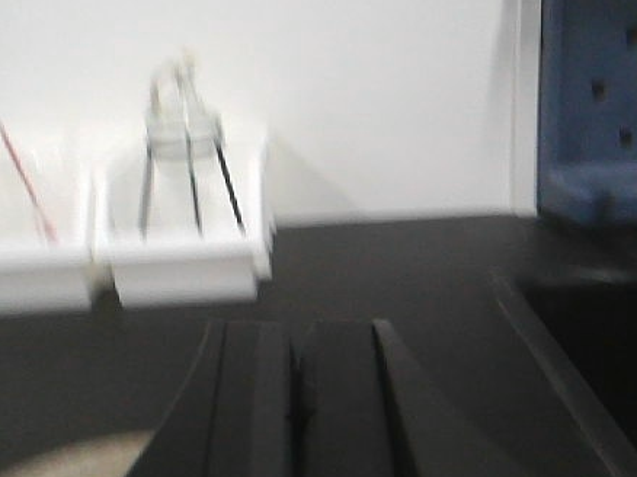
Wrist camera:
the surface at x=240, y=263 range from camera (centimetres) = 67
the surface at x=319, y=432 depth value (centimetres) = 9
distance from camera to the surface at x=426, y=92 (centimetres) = 84
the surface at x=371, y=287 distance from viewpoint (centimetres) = 69
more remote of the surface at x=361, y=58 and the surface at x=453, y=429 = surface at x=361, y=58
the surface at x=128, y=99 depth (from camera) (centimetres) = 83
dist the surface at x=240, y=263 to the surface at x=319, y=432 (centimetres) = 58
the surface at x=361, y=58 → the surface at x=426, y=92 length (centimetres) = 9
